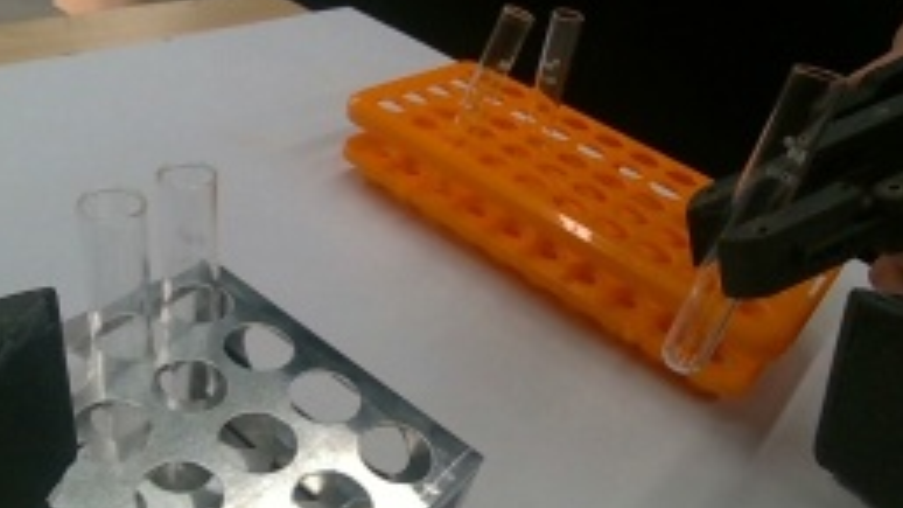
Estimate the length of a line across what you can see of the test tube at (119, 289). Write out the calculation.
Actual size ≈ 1.4 cm
Opposite edges: (89, 291), (148, 288)
Size in pixels = √((148 - 89)² + (291 - 288)²) = 59 px
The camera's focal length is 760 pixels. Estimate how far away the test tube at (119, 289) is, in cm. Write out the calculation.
Depth = focal length · actual size / size in pixels = 760 · 1.4 / 59 = 18.0 cm
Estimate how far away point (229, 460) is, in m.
0.175
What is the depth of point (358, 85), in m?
0.535
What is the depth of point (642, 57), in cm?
108.3
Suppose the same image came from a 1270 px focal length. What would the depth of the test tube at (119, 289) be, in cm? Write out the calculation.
Depth = focal length · actual size / size in pixels = 1270 · 1.4 / 59 = 30.1 cm
